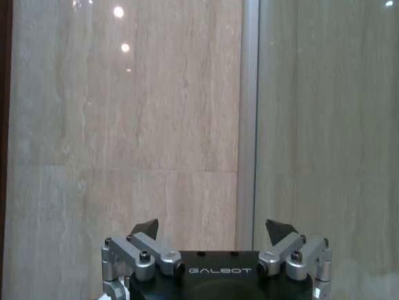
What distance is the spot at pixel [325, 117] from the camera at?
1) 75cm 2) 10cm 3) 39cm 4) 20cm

3)

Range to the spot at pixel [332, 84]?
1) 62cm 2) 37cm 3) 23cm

2)

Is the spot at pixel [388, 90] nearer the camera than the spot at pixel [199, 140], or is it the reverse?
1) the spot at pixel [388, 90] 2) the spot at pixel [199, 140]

1)

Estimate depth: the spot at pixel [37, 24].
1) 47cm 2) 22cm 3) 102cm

1)

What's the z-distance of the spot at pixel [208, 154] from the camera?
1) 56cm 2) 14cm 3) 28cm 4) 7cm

1)

